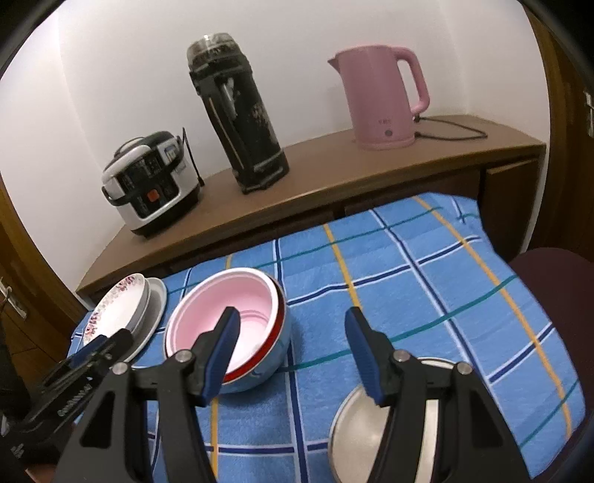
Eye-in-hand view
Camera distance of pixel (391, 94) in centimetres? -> 33.4
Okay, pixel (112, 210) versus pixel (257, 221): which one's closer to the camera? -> pixel (257, 221)
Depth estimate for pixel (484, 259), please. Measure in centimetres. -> 19.2
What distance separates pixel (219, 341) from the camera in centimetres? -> 9.0
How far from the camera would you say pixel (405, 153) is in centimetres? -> 36.5
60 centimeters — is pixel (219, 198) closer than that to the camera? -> yes
